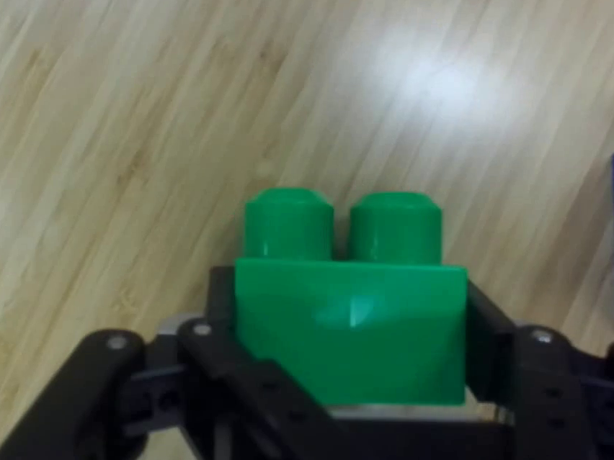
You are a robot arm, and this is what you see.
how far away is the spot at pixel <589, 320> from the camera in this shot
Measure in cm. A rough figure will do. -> About 19 cm from the camera.
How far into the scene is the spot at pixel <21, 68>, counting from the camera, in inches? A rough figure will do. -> It's about 7 in away.
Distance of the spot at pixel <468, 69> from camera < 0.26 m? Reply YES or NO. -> YES
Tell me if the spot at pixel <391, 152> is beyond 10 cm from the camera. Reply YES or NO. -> YES
